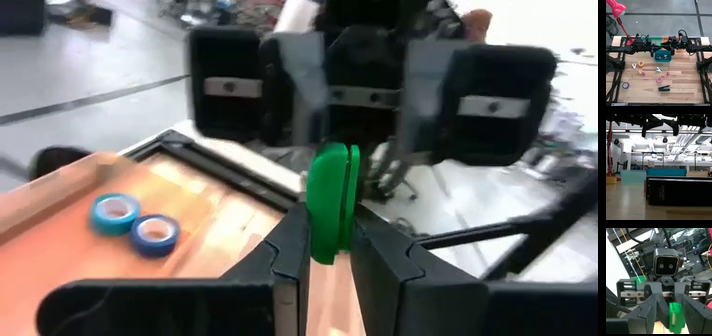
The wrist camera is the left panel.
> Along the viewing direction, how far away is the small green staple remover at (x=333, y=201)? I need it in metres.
About 0.094 m.
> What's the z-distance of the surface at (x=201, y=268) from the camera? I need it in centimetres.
Somewhere near 42.6 cm.
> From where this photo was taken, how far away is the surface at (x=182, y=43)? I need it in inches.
About 180.6 in.
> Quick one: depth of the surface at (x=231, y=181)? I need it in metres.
I'd say 0.612 m.
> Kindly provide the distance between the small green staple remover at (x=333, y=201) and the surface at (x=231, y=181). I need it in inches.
About 21.2 in, straight-line.
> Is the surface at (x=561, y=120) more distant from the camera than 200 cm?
yes
